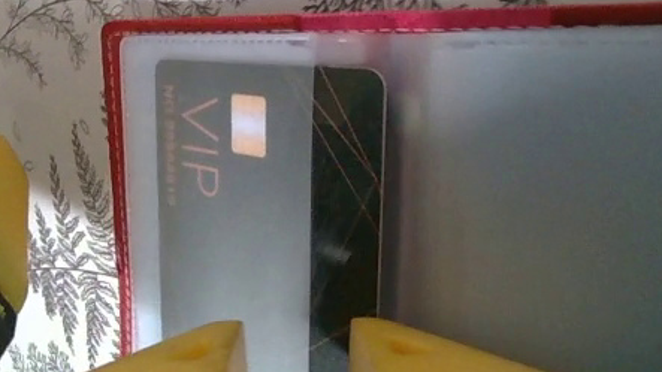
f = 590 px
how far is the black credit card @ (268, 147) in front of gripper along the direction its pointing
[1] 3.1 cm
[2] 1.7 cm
[1]
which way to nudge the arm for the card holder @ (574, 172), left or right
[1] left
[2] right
[2]
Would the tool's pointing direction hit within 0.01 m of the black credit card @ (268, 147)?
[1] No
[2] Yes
[1]
